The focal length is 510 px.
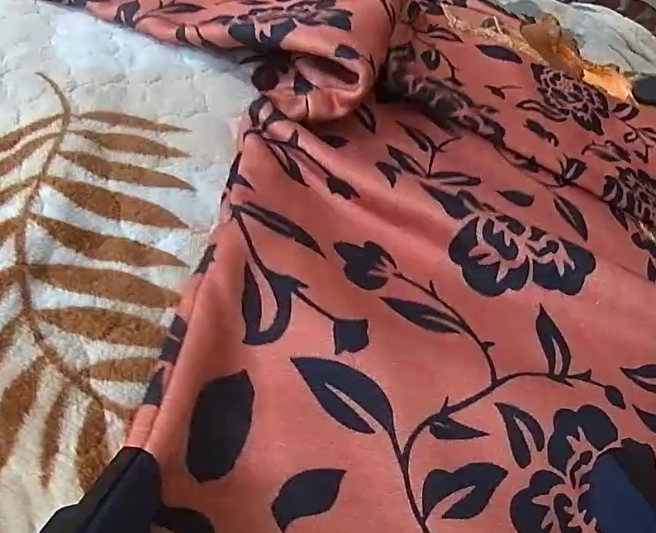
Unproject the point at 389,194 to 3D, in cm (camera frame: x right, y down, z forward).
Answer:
(2.2, -2.7, 18.5)

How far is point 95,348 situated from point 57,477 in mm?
39

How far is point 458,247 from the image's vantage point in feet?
0.612

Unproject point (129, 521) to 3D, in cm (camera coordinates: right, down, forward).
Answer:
(-4.1, 5.0, 8.8)

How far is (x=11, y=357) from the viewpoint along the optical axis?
12.1 centimetres

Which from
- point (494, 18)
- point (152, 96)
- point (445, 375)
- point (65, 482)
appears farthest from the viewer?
point (494, 18)

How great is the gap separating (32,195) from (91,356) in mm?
65

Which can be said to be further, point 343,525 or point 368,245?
point 368,245

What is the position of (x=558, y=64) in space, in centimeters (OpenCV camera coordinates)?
(17.2, -15.8, 33.7)

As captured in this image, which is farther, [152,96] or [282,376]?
[152,96]

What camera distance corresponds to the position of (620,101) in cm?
33.2

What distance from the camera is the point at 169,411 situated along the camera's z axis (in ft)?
0.413

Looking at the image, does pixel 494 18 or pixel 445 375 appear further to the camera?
pixel 494 18

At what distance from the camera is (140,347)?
0.458ft

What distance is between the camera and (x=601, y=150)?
279 millimetres

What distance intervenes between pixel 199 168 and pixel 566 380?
16.0 cm

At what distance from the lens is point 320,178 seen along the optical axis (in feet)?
0.633

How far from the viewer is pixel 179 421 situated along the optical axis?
12.6 cm

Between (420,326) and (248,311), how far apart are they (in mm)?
56

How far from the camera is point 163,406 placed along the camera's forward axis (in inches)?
4.98

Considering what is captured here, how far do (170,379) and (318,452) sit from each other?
0.149 feet

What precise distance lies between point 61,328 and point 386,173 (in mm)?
124

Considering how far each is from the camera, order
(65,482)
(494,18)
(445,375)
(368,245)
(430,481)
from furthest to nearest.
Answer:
1. (494,18)
2. (368,245)
3. (445,375)
4. (430,481)
5. (65,482)
